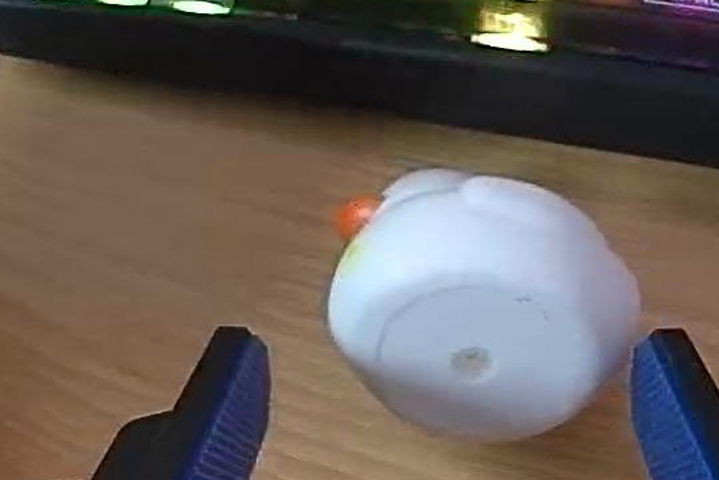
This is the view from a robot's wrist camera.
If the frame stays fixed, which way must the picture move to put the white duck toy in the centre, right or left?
Left.

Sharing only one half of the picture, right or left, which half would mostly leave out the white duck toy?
Left.

